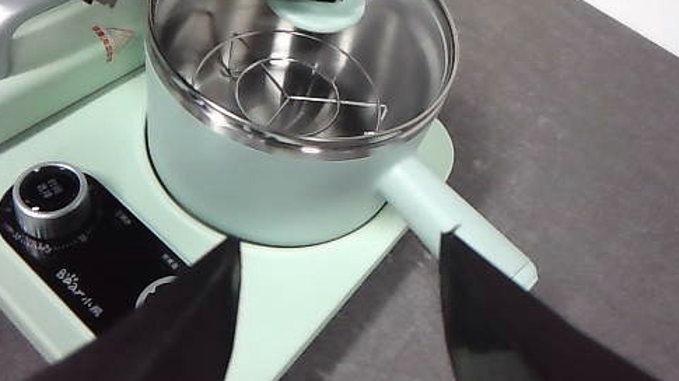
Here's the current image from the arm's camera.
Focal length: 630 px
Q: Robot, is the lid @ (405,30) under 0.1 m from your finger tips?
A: nope
